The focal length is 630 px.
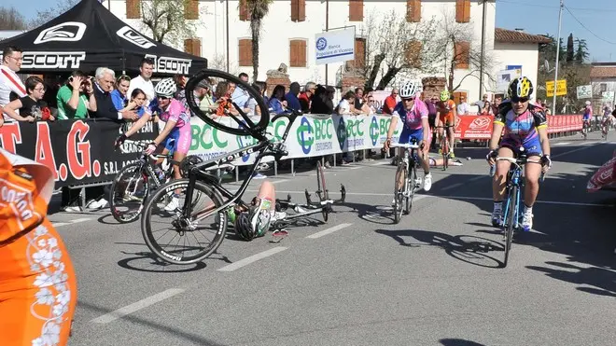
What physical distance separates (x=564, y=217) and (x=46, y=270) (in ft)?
29.4

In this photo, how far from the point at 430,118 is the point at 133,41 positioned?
699cm

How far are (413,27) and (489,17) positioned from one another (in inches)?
289

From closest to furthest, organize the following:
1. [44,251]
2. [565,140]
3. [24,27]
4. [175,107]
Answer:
1. [44,251]
2. [175,107]
3. [565,140]
4. [24,27]

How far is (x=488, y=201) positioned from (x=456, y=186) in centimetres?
221

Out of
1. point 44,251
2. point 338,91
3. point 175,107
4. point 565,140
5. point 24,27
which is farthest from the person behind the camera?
point 24,27

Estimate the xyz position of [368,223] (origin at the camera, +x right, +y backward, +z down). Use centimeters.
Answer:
(87, -912, 73)

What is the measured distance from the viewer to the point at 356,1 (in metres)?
56.1

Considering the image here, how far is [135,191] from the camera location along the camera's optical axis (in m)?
8.64

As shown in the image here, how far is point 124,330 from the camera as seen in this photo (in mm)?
4609

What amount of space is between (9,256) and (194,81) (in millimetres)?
4550

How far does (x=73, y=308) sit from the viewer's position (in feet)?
8.63

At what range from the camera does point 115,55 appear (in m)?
13.6

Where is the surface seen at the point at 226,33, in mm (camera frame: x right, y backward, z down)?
(-7353, -56719, -12605)

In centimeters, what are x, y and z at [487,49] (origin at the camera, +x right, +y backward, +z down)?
(1663, -5831, -1140)

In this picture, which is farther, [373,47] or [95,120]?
[373,47]

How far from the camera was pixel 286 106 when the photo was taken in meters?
15.4

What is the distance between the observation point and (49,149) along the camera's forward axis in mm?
9180

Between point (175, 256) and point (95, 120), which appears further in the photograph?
point (95, 120)

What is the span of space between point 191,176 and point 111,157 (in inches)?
178

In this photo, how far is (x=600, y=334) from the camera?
187 inches

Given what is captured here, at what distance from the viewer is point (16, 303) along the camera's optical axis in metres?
2.38

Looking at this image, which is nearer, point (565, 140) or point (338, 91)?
point (565, 140)
